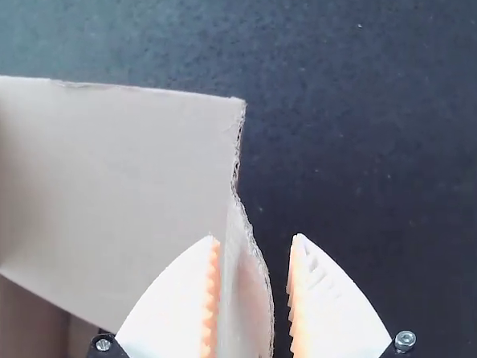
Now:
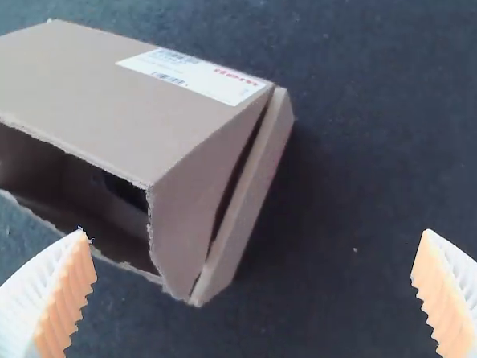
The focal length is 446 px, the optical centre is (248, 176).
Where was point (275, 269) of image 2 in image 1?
out of view
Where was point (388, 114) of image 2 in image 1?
[381, 305]
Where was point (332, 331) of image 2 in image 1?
out of view
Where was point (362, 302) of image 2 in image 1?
out of view
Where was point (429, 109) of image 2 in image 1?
[430, 288]
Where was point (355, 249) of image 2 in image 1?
out of view
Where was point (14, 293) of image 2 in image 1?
on the gripper
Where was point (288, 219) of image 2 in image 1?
out of view
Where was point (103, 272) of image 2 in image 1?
out of view
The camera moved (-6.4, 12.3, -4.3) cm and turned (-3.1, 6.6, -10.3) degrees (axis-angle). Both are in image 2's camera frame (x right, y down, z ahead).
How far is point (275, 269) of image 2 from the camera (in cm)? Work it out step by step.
Match in image 1: out of view, so can't triangulate
Depth: about 31.6 cm
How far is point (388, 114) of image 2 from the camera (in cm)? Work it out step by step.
Match in image 1: (381, 305)
Lens distortion: too large to triangulate
Depth: about 31.1 cm
